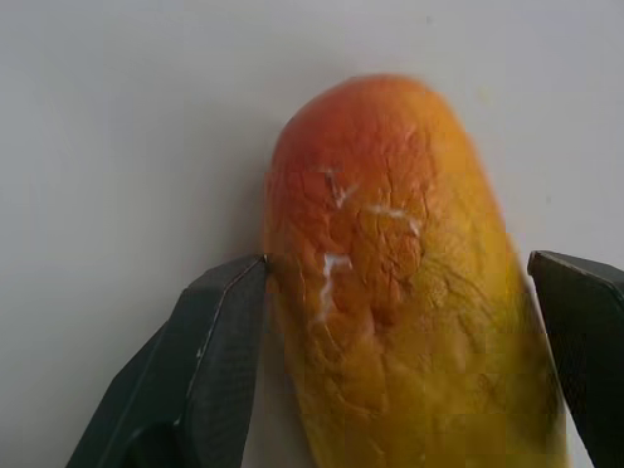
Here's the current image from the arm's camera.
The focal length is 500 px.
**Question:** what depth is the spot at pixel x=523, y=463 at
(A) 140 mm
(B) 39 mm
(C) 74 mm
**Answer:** (C)

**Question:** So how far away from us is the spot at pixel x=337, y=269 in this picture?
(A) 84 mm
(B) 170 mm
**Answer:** (A)

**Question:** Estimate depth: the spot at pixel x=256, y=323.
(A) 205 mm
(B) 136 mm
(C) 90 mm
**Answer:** (C)

